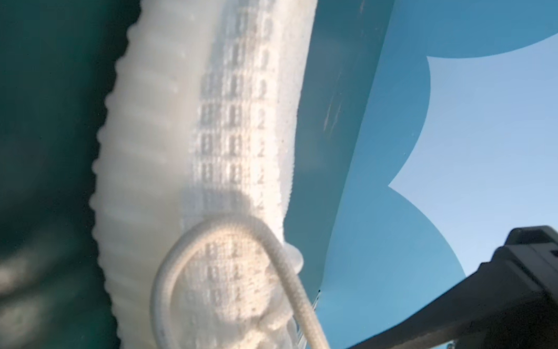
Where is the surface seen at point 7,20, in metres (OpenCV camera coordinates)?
(-0.048, -0.025, 0.062)

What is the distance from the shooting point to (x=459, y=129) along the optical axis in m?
0.64

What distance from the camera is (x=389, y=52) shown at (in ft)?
2.10

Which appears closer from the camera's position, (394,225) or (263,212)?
(263,212)

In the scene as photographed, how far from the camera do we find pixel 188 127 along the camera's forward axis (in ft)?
0.27

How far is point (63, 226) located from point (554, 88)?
0.71 meters

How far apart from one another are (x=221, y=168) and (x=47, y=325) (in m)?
0.06

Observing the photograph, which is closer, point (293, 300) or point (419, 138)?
point (293, 300)

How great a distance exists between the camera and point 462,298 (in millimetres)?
130

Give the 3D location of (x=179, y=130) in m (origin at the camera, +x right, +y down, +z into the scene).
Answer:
(-0.023, -0.009, 0.081)

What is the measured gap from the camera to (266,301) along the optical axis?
98mm

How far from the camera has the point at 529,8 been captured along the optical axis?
589 mm

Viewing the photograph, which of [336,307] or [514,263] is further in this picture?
[336,307]

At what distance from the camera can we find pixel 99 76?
0.08 metres

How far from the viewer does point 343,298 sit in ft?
2.46

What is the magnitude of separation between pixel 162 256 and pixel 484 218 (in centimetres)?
69.2

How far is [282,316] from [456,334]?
6.6 cm

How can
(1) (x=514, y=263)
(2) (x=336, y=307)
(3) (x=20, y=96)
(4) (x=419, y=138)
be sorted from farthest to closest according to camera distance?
(2) (x=336, y=307) → (4) (x=419, y=138) → (1) (x=514, y=263) → (3) (x=20, y=96)

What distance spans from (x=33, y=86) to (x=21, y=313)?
48 mm

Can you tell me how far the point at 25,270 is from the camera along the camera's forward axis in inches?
2.89

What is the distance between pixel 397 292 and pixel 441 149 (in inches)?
10.82

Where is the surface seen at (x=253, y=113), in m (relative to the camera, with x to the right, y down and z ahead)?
(-0.006, -0.013, 0.087)

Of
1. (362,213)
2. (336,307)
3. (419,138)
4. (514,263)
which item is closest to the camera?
(514,263)
